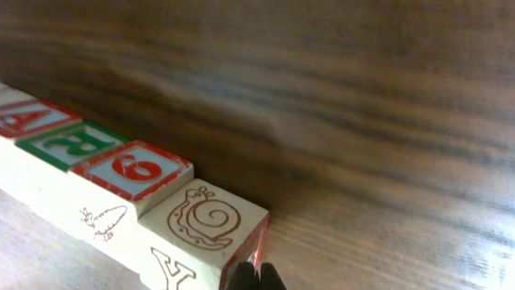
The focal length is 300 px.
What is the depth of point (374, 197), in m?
0.086
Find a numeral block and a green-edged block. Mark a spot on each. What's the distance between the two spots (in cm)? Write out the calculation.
Numeral block: at (123, 181), depth ≈ 9.4 cm
Green-edged block: at (76, 142), depth ≈ 11.2 cm
Difference across the image ≈ 2.9 cm
Depth difference = 11.2 - 9.4 = 1.8 cm
Straight-line distance = √(difference across the image² + depth difference²) = √(2.9² + 1.8²) = 3.4 cm
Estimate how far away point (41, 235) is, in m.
0.206
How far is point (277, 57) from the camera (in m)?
0.083
